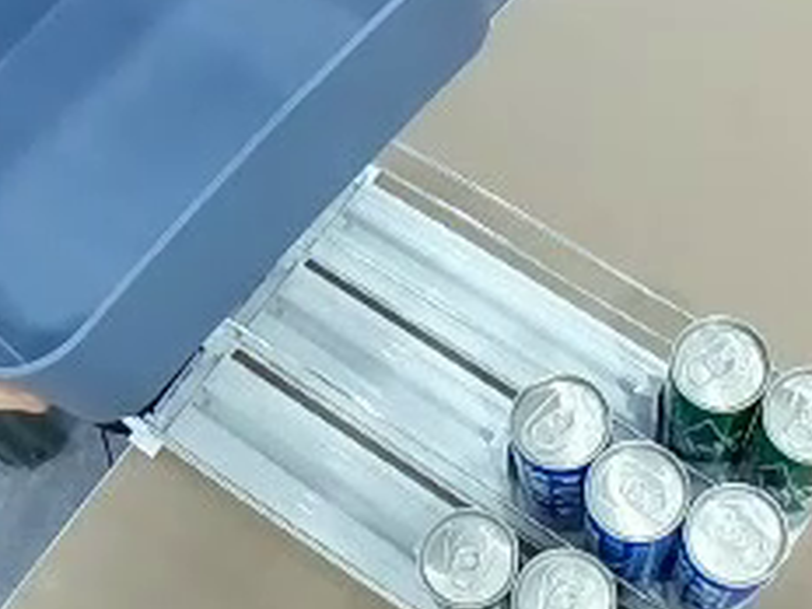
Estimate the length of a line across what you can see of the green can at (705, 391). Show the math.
Actual size ~ 4.8 cm
Opposite edges: (665, 383), (757, 402)
Size in the image = sqrt((757 - 665)**2 + (402 - 383)**2) = 94 px
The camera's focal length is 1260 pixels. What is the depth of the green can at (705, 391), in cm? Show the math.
Distance from the camera = focal length * actual size / size in the image = 1260 * 4.8 / 94 = 64.3 cm
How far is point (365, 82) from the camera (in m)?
0.48
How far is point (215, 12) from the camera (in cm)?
56.0
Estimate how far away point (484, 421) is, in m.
0.77
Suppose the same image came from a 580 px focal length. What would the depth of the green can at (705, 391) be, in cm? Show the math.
Distance from the camera = focal length * actual size / size in the image = 580 * 4.8 / 94 = 29.6 cm
